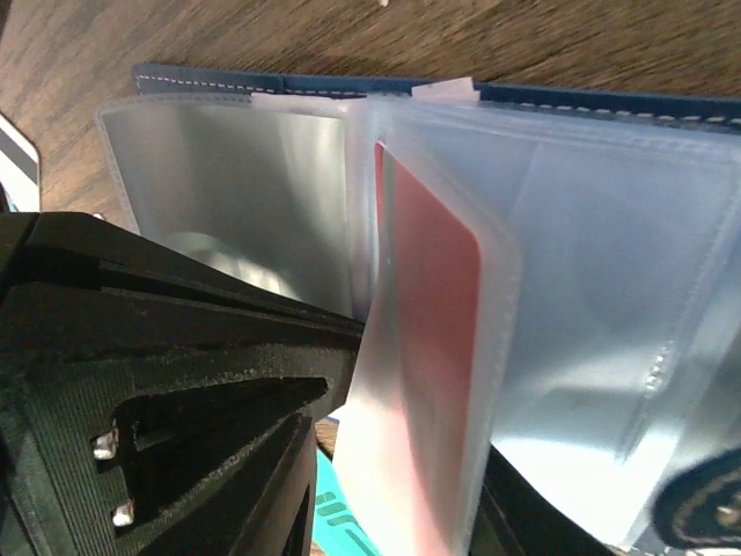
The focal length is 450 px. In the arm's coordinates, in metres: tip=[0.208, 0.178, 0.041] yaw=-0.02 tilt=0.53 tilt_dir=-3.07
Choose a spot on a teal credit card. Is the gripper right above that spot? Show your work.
Teal credit card: pixel (338, 533)
Where the gripper would land: (396, 413)
Error right in the image: about -0.035 m
Error up in the image: about -0.104 m
Image right, in the arm's axes = (cos(yaw), sin(yaw)) = (cos(-0.02), sin(-0.02)) = (1.000, -0.020)
Image up, in the arm's axes = (-sin(yaw), cos(yaw)) = (0.020, 1.000)
Move = error right * image right + error up * image up = -0.035 * (1.000, -0.020) + (-0.104) * (0.020, 1.000) = (-0.037, -0.103) m
Goal = tip + move = (0.208, 0.178) + (-0.037, -0.103) = (0.171, 0.075) m
Distance to move = sqrt((-0.037)^2 + (-0.103)^2) = 0.109 m
Lined up (within 0.02 m)? 0.109 >= 0.02, so no
